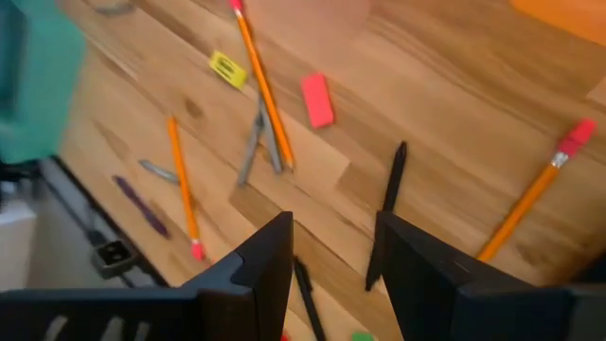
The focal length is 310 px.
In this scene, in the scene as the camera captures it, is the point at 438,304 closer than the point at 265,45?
Yes

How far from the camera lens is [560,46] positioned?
0.208 meters

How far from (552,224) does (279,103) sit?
25.4 cm

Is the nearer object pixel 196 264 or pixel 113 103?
pixel 196 264

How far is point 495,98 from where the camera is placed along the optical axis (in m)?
0.230

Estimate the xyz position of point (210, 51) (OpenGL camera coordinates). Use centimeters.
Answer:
(-11.2, 13.8, -35.3)

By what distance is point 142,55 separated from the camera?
41.0 cm

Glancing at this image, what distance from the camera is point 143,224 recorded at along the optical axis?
1.509ft

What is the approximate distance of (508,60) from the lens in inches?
8.77

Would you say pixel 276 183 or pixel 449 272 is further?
pixel 276 183

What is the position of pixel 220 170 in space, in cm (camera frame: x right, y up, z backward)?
(-10.5, 0.2, -37.0)

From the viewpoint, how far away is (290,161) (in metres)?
0.318

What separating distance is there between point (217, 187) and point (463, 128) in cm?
27.4

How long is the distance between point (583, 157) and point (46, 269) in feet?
2.905

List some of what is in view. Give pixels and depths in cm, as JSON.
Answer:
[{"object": "pink eraser", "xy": [317, 98], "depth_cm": 29.3}, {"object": "black pen", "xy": [390, 185], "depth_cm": 27.2}, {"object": "yellow eraser", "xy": [228, 68], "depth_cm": 33.9}, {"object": "pencil", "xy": [532, 199], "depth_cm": 22.2}]

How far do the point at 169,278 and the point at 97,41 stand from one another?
1.202 feet

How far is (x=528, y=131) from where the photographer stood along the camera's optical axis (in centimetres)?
22.3

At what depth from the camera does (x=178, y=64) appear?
0.380 m
